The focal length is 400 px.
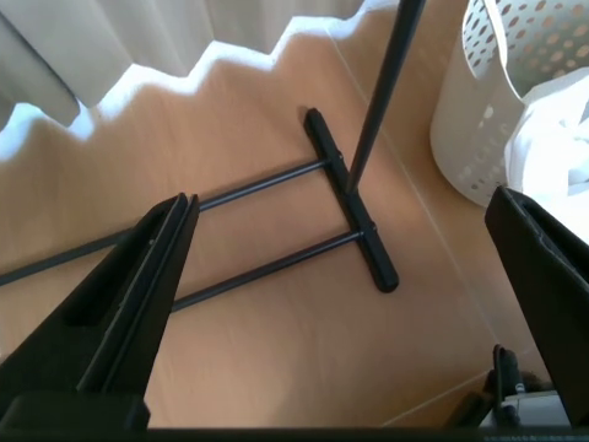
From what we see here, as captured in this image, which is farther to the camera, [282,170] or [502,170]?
[282,170]

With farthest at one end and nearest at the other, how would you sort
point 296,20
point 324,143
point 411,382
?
point 296,20 → point 324,143 → point 411,382

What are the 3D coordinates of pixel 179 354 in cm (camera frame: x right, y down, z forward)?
(-20.4, 23.7, 73.1)

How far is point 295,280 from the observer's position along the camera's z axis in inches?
30.39

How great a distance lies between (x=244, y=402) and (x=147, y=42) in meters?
0.690

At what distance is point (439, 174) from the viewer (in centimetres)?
84.2

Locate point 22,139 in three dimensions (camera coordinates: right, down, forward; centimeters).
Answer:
(-56.5, -17.0, 86.4)

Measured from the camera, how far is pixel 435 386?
712 mm

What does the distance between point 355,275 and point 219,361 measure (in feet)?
0.965

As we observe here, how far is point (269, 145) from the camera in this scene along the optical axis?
2.832 ft

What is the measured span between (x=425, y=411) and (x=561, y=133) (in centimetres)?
50.4

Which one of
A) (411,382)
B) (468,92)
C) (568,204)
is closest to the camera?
(568,204)

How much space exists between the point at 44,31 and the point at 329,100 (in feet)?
1.754

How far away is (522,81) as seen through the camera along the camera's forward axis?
858 millimetres

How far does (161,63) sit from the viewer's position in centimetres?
84.5

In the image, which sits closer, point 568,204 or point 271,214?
point 568,204

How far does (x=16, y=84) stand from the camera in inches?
28.47

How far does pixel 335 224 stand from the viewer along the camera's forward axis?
80.7cm

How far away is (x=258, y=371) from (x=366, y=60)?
71.4 cm

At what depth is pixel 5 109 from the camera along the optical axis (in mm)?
814

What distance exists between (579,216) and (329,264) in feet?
1.370

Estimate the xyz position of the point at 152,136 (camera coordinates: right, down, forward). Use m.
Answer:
(-0.298, -0.179, 0.869)

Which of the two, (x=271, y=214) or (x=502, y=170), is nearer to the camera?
(x=502, y=170)
